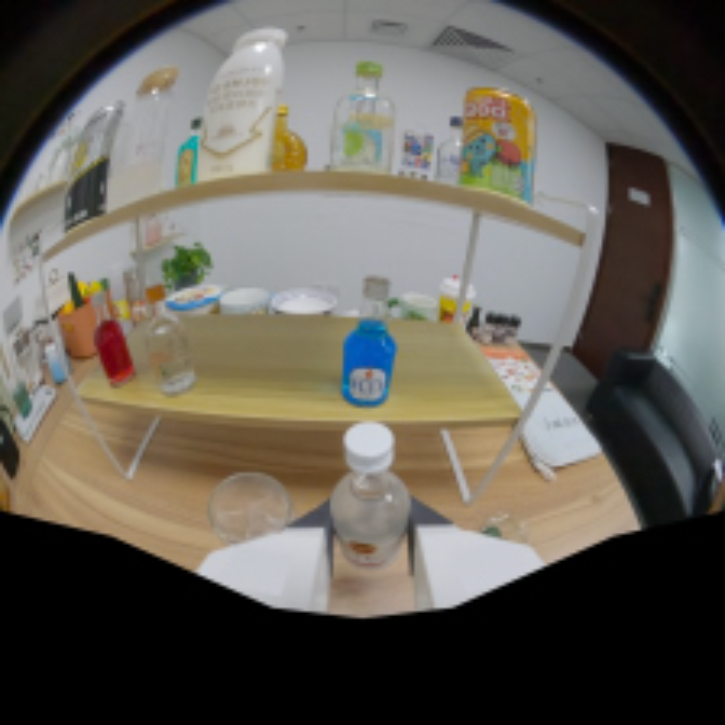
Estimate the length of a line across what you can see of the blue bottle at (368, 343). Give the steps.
True span ≈ 3.8 cm
Edge pixels: (344, 343), (396, 343)
Span in the image = 396 − 344 = 52 px
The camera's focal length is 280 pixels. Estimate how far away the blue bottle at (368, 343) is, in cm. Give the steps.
Distance from the camera = focal length × true span / span in the image = 280 × 3.8 / 52 = 20.5 cm
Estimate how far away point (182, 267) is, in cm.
115.8
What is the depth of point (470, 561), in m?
0.07
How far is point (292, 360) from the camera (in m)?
0.28
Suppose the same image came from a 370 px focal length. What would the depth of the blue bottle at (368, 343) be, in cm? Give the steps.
Distance from the camera = focal length × true span / span in the image = 370 × 3.8 / 52 = 27.0 cm
